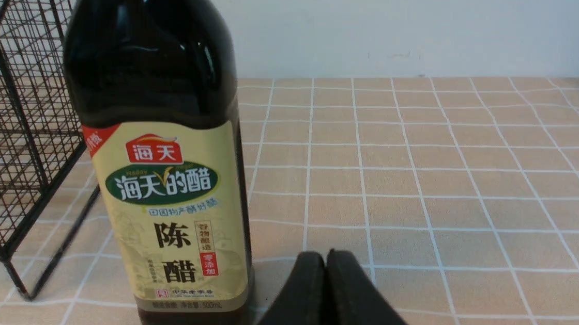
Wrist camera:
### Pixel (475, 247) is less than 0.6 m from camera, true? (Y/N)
Y

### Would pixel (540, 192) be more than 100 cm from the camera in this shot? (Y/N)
N

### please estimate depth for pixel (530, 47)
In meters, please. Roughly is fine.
Roughly 0.58 m

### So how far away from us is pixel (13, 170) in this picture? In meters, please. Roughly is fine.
Roughly 0.45 m

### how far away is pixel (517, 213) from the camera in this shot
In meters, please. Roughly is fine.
Roughly 0.38 m

